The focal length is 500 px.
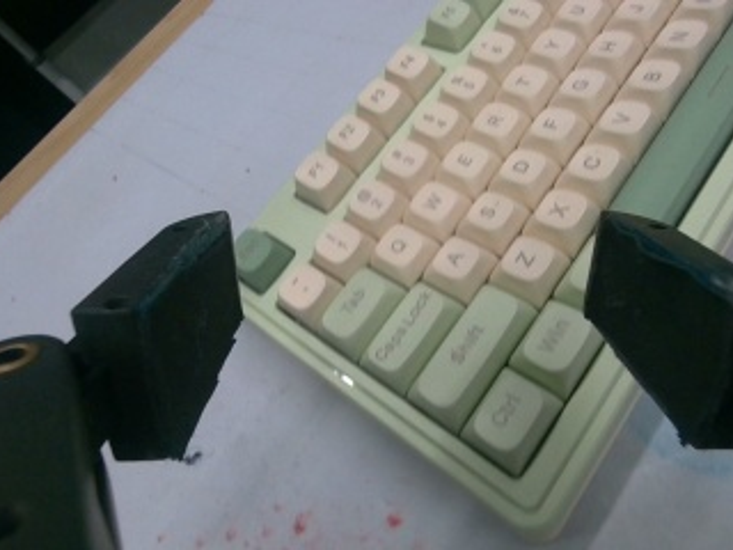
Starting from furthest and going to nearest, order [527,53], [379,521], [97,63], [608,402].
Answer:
[97,63]
[527,53]
[379,521]
[608,402]

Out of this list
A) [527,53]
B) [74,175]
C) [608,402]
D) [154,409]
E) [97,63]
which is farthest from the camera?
[97,63]

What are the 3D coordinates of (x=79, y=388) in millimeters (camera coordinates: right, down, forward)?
(-39, 15, 68)

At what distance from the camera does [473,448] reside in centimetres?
13.1

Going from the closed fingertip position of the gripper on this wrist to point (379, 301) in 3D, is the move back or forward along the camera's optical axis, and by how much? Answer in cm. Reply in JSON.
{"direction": "forward", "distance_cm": 4.6}

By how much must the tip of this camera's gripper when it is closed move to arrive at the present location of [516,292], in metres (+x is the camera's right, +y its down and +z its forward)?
(0.033, 0.009, 0.033)

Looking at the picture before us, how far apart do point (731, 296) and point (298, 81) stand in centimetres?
26.1

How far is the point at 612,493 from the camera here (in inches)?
5.14

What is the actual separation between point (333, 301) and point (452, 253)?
41 millimetres

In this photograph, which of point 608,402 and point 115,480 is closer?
point 608,402

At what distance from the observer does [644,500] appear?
127 millimetres

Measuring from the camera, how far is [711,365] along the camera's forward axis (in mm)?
73

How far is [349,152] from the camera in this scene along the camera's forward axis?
183 millimetres

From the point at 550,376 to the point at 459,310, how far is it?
0.033 m

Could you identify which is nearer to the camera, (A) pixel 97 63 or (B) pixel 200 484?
(B) pixel 200 484

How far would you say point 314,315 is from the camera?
0.161 meters

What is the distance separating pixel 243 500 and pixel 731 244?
18.0 cm

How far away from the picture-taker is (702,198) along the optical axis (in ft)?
0.450

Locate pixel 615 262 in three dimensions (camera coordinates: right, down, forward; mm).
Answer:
(48, -2, 93)

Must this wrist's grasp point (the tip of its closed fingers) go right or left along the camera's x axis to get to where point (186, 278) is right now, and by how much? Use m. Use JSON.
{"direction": "left", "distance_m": 0.040}

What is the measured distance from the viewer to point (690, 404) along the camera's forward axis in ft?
0.251

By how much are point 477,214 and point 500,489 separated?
79mm

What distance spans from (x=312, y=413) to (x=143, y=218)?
0.165 m

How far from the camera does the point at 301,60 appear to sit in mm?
295

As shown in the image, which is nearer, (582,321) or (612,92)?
(582,321)

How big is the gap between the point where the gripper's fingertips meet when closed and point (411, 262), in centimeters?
4.9

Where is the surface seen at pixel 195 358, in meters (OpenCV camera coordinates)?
(-0.030, 0.014, 0.087)
